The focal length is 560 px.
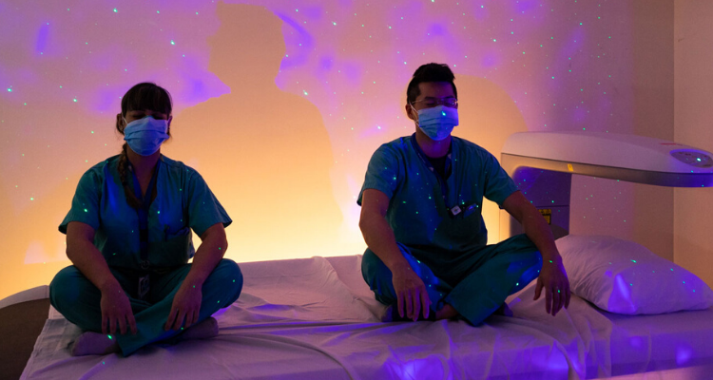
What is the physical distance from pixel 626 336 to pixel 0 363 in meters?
1.60

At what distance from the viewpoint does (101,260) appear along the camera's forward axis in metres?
1.47

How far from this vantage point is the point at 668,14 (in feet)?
9.93

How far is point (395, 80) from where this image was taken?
2799 millimetres

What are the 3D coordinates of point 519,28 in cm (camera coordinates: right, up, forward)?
(85, 84, 293)

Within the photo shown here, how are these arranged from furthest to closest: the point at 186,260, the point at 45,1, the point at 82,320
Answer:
the point at 45,1 > the point at 186,260 > the point at 82,320

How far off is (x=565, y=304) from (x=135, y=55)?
6.73 feet

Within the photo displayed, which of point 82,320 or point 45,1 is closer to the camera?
point 82,320

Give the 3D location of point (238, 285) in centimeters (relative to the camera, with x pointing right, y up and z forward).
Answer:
(-33, -27, 156)

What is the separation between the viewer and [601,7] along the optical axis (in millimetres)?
2988

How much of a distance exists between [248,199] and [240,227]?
0.14 m

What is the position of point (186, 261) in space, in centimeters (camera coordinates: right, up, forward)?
(-52, -22, 173)

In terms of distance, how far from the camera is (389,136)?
9.28 feet

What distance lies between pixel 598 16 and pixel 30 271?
10.1 ft

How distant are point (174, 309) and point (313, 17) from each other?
1.71 meters

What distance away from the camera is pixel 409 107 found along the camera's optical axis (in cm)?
188

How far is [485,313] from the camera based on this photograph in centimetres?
158

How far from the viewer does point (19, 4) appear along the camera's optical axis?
239 cm

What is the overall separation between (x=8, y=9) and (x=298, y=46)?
124cm

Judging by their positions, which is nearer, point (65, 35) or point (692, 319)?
point (692, 319)

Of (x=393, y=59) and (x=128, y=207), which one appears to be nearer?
(x=128, y=207)

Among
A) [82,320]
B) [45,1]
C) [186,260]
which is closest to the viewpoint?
[82,320]

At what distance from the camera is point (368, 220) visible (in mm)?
1623
